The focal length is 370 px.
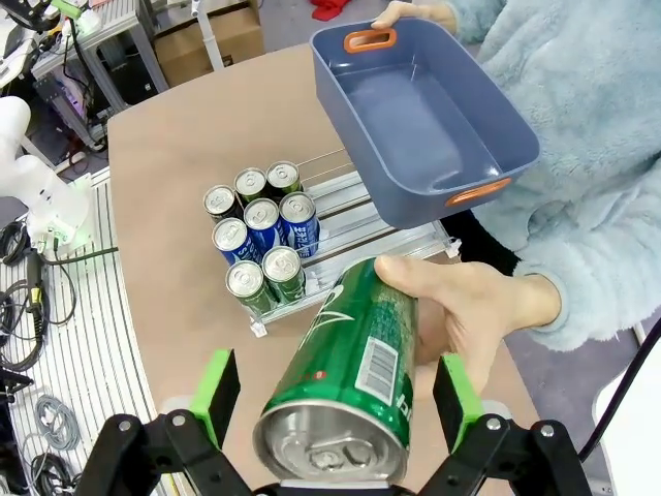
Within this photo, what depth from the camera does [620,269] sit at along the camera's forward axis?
27.8cm

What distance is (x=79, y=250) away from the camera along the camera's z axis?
81.8cm

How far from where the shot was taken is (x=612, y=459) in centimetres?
47.9

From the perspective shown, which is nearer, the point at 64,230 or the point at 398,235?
the point at 398,235

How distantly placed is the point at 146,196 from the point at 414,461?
71.4cm

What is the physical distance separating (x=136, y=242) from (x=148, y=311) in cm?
14.9

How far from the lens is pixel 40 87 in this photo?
4.229 feet

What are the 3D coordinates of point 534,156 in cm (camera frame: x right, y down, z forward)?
(23.1, -11.3, 36.5)

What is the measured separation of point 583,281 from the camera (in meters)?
0.269

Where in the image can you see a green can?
[347, 382]

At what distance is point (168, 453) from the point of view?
0.085m

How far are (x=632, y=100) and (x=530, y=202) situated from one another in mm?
219

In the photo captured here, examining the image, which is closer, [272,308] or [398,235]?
[272,308]

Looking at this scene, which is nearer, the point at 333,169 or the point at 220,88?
the point at 333,169

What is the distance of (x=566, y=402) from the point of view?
132.8cm

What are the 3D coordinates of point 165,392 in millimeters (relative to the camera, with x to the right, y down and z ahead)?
(-280, 231, 564)

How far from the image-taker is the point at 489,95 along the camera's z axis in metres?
0.401

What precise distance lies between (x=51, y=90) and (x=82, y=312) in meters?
1.379
